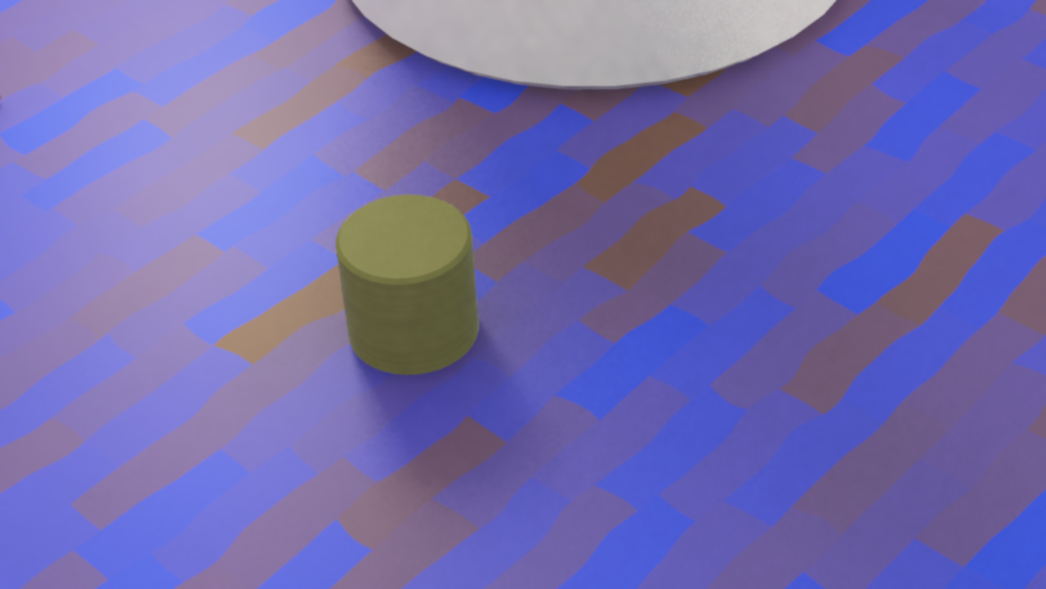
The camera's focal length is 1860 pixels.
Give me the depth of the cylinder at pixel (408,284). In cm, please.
37.1
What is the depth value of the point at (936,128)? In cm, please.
44.3
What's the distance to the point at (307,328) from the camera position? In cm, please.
40.1
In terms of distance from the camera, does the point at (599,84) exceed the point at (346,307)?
yes
